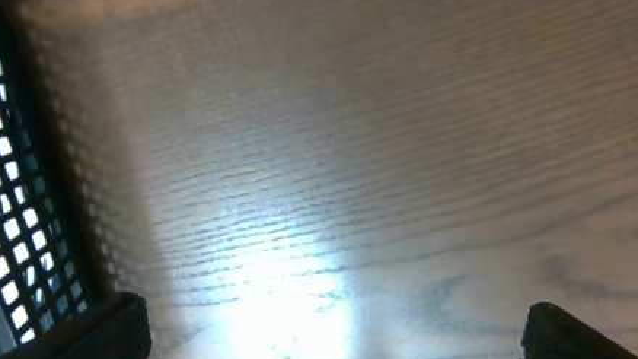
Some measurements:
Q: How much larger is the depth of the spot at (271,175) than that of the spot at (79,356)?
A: ~189 mm
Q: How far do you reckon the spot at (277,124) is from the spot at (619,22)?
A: ~183 mm
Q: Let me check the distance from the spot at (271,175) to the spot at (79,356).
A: ~191 mm
